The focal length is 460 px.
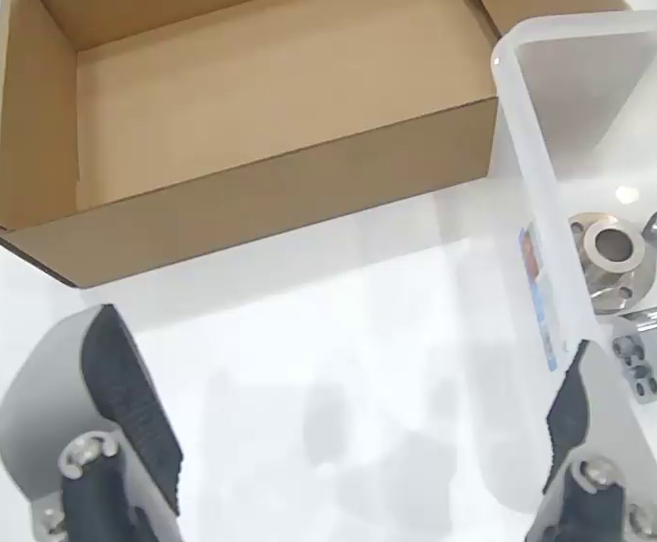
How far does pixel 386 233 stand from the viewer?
0.262 meters

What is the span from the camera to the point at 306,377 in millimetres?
231

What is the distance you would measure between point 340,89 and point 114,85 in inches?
6.25

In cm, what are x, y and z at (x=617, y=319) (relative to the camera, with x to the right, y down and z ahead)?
(14.4, 2.4, 22.5)

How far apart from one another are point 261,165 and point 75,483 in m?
0.165

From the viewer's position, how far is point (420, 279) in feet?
0.813

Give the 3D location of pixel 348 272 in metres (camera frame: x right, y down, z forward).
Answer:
(0.011, 0.001, 0.254)

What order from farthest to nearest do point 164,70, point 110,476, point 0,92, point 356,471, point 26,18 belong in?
point 164,70, point 26,18, point 0,92, point 356,471, point 110,476

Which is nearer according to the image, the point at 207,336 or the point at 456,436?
the point at 456,436

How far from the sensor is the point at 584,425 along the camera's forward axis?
9.3 cm

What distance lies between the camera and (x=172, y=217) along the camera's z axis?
0.755 feet

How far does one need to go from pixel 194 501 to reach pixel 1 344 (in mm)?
151

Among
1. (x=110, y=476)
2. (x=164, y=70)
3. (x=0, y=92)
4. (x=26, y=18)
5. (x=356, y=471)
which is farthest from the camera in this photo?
(x=164, y=70)

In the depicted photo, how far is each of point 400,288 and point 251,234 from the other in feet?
0.289

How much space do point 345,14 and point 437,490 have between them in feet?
1.032

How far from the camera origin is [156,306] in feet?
0.842

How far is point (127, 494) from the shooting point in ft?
0.251

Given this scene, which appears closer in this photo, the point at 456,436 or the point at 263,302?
the point at 456,436

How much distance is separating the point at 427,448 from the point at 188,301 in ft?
0.489

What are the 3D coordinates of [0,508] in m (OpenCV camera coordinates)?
(-0.170, 0.122, 0.217)

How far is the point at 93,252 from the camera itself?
0.236m

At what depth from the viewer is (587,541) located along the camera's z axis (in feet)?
0.223

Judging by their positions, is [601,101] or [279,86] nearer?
[601,101]
